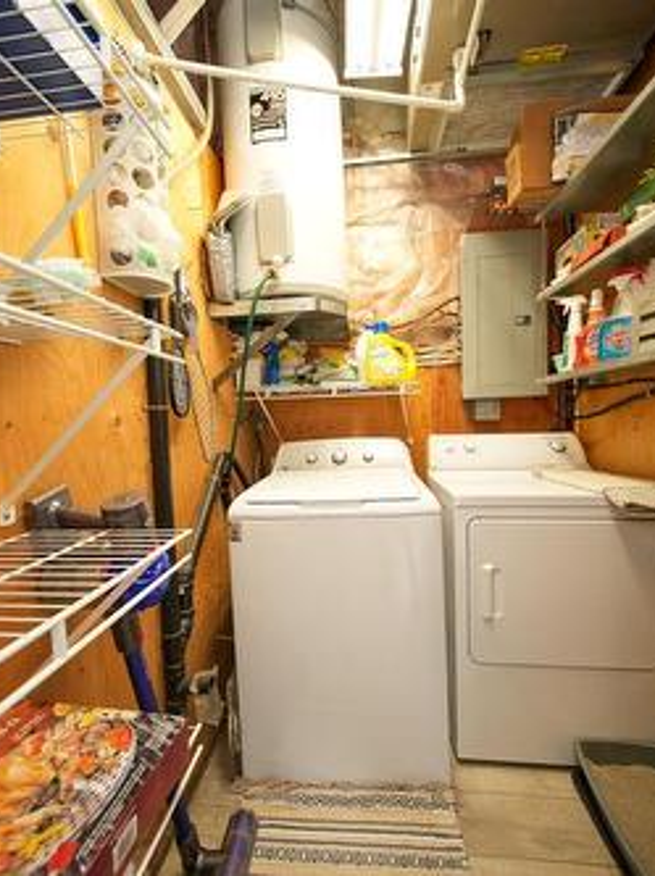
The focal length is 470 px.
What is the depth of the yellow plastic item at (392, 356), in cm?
214.6
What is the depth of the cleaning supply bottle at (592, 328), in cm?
165.2
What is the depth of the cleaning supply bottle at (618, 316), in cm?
144.7
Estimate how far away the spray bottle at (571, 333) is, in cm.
180.5
